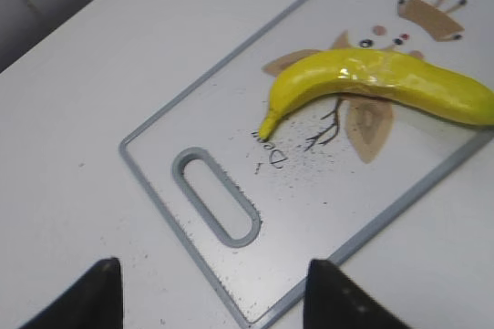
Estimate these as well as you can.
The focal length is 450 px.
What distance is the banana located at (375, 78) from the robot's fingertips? Around 303 millimetres.
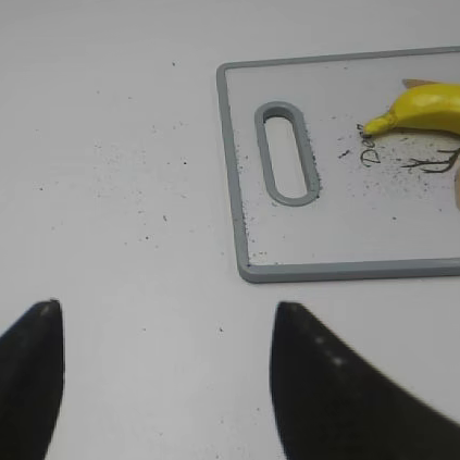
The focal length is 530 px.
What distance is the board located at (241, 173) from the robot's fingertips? Around 316 millimetres.
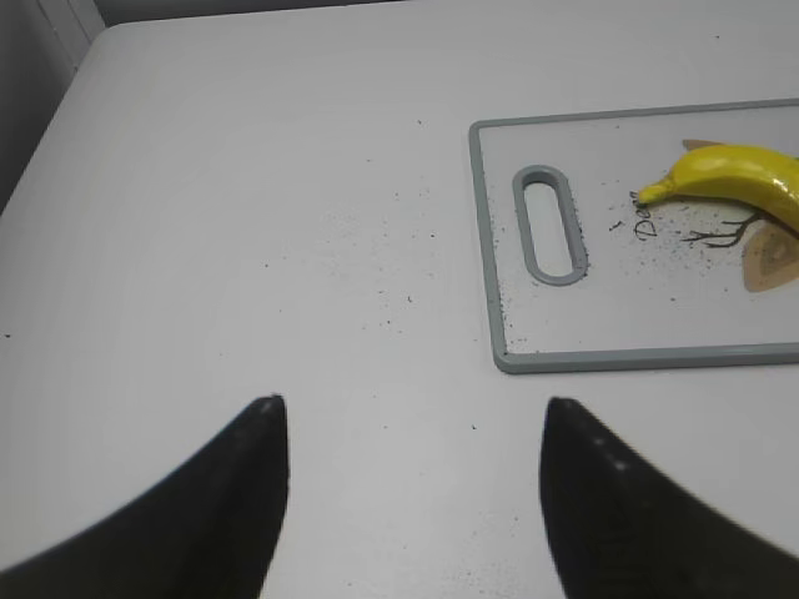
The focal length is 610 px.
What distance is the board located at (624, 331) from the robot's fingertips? Around 287 millimetres.
